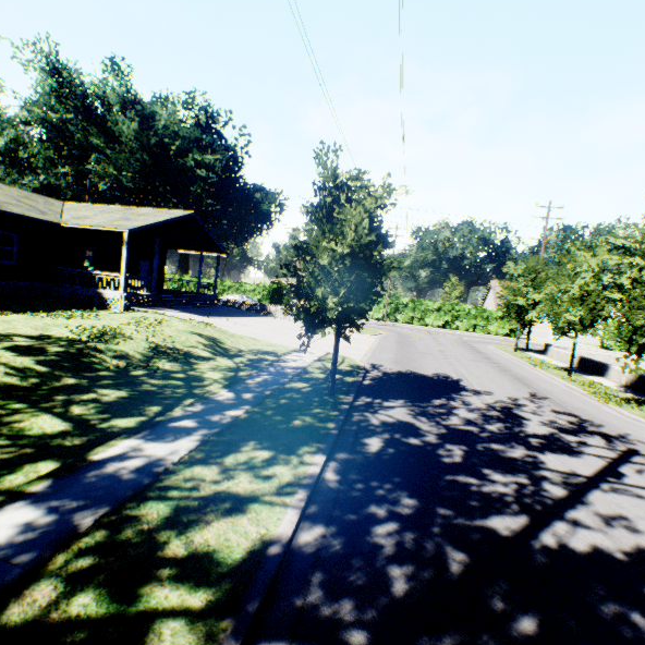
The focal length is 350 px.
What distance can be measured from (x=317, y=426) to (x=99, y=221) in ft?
62.9

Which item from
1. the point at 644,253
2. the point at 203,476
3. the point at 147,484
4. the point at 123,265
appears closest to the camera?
the point at 147,484

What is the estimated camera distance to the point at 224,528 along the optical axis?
4.08m

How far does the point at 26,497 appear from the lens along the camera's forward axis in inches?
166

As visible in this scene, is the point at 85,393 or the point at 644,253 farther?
the point at 644,253

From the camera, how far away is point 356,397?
10.4 meters

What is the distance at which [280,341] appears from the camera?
18295 millimetres

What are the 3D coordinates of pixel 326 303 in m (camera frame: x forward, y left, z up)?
(9.01, -0.10, 0.49)

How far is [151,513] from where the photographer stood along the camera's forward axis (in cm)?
418

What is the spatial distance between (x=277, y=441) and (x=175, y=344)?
7.95 meters

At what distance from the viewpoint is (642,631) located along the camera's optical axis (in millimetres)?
3513

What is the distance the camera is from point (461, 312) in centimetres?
4268

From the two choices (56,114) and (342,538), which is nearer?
(342,538)

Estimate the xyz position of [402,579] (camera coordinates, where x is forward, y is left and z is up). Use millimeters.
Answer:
(3813, -864, -2769)

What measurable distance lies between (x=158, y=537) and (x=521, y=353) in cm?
2758

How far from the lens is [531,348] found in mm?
32316

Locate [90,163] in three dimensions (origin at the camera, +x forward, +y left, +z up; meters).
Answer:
(70.44, 47.39, 32.43)

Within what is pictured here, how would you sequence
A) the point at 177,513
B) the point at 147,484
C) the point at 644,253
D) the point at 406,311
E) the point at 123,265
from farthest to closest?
the point at 406,311
the point at 123,265
the point at 644,253
the point at 147,484
the point at 177,513

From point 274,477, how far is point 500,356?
22262 mm

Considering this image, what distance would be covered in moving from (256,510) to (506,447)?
5.96 metres

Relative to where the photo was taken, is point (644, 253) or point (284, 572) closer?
point (284, 572)

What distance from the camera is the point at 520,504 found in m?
5.54

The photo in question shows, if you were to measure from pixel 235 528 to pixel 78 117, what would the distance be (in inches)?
3203
